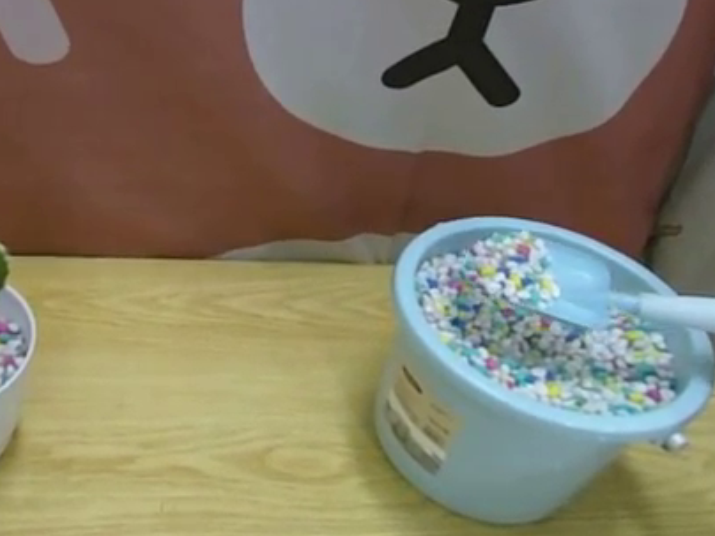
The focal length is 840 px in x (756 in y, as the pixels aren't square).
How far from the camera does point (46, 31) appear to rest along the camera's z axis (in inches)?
21.23

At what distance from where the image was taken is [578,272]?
1.780 ft

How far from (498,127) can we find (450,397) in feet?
0.911

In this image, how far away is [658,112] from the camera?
73.6 cm

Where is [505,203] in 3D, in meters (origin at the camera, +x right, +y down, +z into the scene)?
(0.127, -0.065, 0.760)

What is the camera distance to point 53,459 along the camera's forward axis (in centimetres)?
55.4

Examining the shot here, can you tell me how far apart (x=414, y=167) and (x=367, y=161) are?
4.2 centimetres

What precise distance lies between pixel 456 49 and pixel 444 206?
0.578 ft

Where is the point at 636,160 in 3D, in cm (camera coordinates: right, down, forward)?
(23.6, -10.5, 76.0)

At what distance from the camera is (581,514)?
63.3cm

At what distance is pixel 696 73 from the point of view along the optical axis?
2.449ft

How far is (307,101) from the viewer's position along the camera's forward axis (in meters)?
0.642

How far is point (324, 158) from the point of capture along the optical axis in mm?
692

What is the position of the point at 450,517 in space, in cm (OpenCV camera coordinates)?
(5.9, 18.4, 60.8)

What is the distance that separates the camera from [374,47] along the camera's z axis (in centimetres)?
62.1
